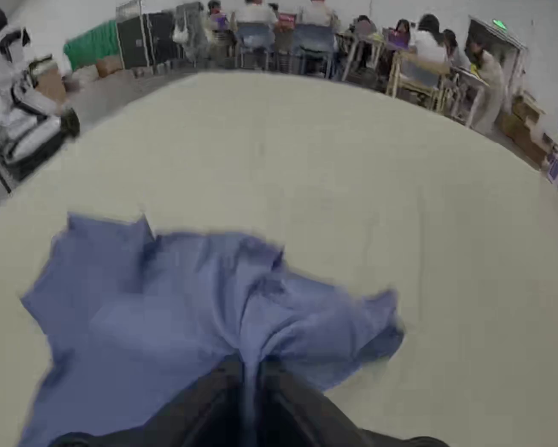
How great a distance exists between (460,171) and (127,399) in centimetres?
71.0

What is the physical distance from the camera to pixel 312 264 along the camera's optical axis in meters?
0.279

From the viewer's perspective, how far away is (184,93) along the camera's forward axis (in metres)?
0.850

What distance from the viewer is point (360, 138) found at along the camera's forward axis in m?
0.530

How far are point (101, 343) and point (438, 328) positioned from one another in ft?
1.137

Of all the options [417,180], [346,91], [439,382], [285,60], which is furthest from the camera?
[285,60]

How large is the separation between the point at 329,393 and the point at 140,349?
0.164m

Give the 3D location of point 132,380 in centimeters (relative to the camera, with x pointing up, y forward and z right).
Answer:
(-12.2, 13.8, -11.3)

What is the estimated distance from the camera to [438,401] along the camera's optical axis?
167 mm

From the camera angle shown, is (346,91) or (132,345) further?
(346,91)

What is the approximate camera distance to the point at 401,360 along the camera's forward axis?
0.658 ft

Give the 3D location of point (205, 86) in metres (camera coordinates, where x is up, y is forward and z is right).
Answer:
(0.596, 0.911, -0.295)

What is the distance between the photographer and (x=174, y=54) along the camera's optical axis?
398.6 cm

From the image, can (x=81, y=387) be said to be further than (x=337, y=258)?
No

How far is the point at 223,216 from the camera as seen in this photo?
1.087ft

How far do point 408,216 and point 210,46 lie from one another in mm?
3460

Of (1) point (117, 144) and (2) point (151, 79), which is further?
(2) point (151, 79)

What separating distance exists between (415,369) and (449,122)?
98.2 centimetres

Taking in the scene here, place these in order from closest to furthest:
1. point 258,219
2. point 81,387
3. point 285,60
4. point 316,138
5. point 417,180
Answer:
1. point 81,387
2. point 258,219
3. point 417,180
4. point 316,138
5. point 285,60

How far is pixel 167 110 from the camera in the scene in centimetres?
70.5

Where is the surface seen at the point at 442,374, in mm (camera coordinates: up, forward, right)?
(-150, 186, 179)

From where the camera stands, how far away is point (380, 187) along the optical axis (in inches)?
15.53

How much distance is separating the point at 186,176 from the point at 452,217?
0.470 m
